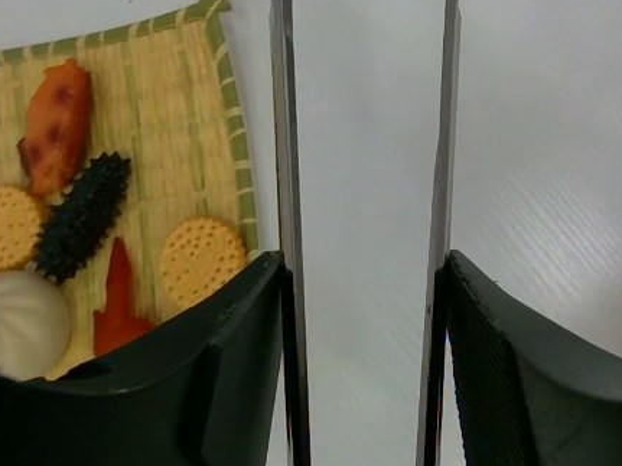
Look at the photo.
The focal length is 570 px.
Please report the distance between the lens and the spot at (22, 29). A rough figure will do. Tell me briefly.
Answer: Roughly 352 mm.
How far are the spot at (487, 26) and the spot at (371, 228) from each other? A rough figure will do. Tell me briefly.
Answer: Around 130 mm.
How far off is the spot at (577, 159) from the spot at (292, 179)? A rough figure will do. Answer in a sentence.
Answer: My estimate is 153 mm.
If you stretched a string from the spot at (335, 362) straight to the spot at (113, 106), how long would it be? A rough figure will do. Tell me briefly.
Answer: Estimated: 191 mm.
